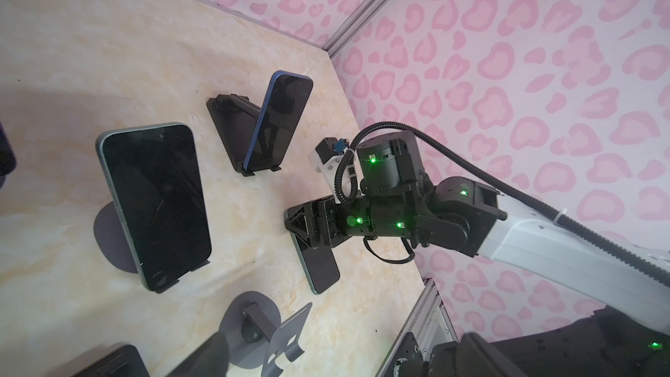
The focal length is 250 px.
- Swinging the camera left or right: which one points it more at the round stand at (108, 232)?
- left
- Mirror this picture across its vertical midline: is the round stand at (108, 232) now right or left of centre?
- right
